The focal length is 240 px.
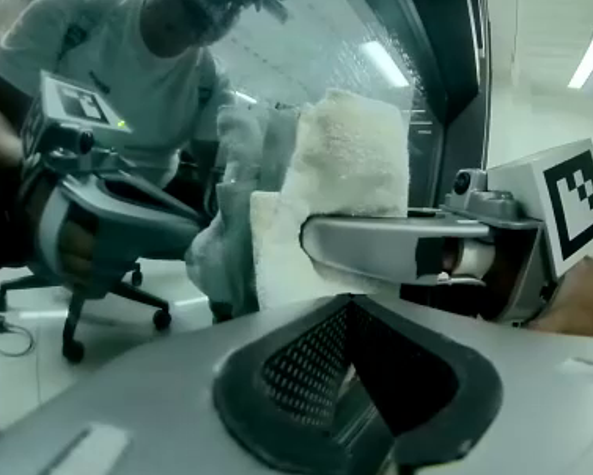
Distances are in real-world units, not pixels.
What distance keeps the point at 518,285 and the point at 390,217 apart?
0.080 metres

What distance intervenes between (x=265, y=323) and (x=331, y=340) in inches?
1.15

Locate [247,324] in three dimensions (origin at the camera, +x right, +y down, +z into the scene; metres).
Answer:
(-0.018, 0.031, 0.088)

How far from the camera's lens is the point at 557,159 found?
0.075 metres

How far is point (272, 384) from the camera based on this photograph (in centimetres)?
7.0

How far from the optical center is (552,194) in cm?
7.7

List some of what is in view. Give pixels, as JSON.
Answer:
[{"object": "cloth", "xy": [348, 153]}]

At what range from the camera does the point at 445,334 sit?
67mm

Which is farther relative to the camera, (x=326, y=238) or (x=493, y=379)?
(x=326, y=238)

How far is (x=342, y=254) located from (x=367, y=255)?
0.013 m

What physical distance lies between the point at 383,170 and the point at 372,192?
0.014 m

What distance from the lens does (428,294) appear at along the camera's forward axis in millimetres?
144

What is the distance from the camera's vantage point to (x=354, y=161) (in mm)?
120

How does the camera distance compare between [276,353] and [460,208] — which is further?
[460,208]

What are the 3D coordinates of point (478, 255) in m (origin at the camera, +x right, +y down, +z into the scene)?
(0.096, 0.014, 0.105)

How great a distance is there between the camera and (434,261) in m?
0.108

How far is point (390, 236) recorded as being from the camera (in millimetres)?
112

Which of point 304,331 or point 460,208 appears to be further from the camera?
point 460,208
